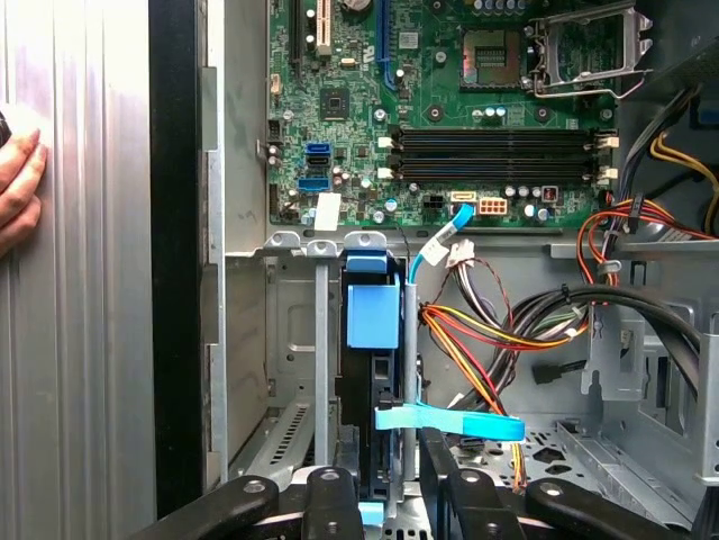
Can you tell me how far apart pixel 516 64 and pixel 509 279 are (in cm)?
15.2

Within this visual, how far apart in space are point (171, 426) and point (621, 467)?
10.53 inches

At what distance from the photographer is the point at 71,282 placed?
35.7 cm

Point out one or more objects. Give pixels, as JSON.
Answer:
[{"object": "blue flat cable", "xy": [451, 421]}]

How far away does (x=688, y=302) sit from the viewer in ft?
0.764

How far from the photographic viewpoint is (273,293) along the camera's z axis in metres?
0.341

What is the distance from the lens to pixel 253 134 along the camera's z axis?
292mm

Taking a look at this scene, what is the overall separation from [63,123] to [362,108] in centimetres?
23.9

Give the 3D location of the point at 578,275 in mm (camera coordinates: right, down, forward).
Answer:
(162, -1, 328)

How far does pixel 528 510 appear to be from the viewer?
0.105 m

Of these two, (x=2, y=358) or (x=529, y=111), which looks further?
(x=2, y=358)

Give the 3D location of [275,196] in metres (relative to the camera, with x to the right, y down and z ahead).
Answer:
(-0.060, -0.057, 0.320)

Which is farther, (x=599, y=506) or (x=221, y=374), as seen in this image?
(x=221, y=374)

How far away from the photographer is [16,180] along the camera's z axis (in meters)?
0.330

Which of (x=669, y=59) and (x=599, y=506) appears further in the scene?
(x=669, y=59)

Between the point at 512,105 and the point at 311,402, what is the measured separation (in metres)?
0.260

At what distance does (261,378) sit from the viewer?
320 mm

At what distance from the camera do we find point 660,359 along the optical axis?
1.043ft
